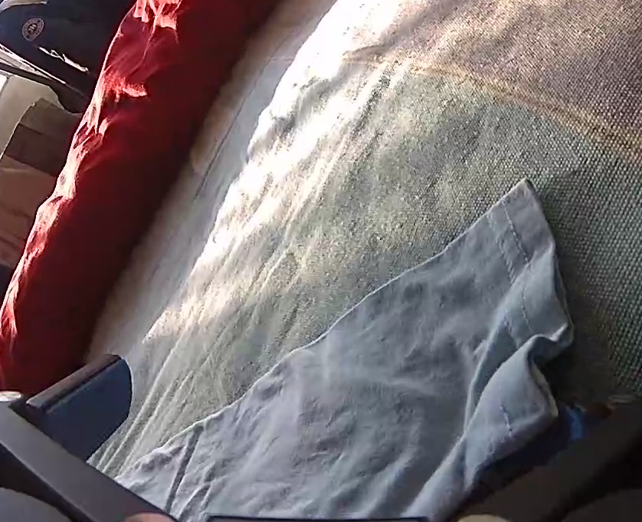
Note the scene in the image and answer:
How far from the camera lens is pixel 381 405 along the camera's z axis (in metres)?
0.173

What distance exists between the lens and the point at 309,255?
0.265m

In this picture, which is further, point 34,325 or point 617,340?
point 34,325

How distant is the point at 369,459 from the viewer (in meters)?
0.165

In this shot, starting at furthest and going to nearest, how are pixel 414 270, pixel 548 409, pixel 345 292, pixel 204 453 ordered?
1. pixel 204 453
2. pixel 345 292
3. pixel 414 270
4. pixel 548 409

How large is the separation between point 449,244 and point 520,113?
0.169 feet

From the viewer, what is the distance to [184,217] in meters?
0.558

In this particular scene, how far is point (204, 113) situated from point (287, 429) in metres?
0.568

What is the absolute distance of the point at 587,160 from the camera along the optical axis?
0.147m

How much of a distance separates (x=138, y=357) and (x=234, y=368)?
21.3cm

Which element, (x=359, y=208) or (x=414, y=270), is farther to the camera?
(x=359, y=208)

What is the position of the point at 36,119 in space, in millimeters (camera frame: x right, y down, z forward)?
(-997, -486, 1779)

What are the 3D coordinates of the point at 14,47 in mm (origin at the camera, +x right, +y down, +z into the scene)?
(-853, -585, 1344)

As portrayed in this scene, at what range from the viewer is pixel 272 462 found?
0.211m

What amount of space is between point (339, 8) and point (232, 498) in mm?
373

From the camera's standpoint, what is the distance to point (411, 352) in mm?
172

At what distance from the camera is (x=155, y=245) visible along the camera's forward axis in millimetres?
610

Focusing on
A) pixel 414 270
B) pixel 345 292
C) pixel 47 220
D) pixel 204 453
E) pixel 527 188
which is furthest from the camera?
pixel 47 220

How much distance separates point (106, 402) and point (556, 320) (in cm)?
10.6

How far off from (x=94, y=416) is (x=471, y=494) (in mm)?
81

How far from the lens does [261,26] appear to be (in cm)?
69.2

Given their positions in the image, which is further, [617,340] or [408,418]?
[408,418]

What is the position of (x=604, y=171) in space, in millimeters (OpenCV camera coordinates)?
(77, -23, 140)
